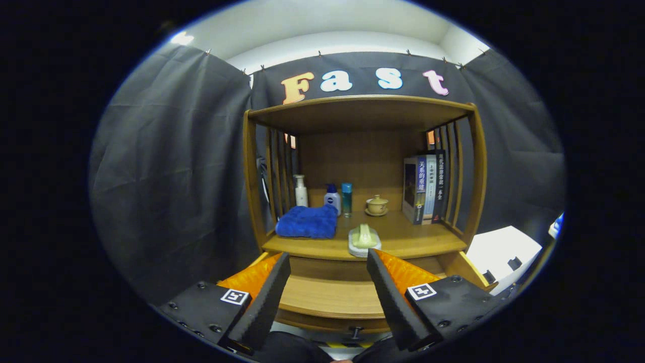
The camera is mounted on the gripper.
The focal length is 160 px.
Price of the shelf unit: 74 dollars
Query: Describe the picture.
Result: A fisheye view shows a two-jawed gripper facing a wooden shelf with a blue towel, bottles, a lidded cup, a dish and books, with letters spelling "Fast" above it.
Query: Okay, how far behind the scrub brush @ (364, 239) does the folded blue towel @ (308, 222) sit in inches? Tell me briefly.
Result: About 3.8 inches.
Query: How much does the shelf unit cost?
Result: The shelf unit costs 74 dollars.
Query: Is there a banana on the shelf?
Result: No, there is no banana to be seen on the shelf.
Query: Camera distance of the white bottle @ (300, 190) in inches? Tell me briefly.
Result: It's 24.6 inches away.
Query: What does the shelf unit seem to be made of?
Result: Brown wood
